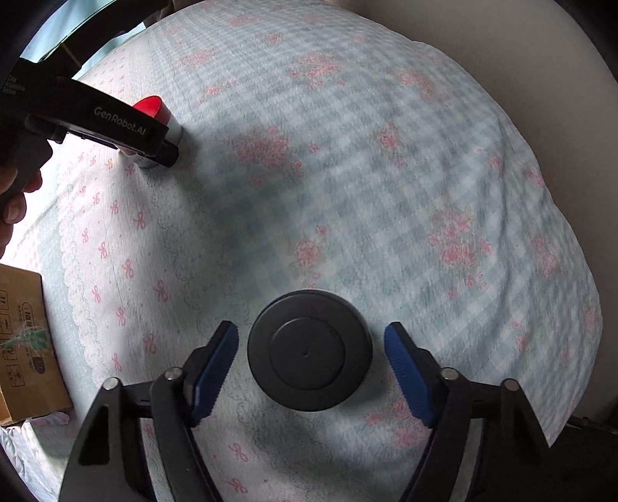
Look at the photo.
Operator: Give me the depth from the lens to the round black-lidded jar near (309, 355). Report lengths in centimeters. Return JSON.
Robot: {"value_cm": 8.9}
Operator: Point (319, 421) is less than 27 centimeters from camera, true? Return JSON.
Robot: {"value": true}
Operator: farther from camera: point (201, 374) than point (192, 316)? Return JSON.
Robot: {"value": false}
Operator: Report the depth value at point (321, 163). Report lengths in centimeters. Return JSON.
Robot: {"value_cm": 14.9}
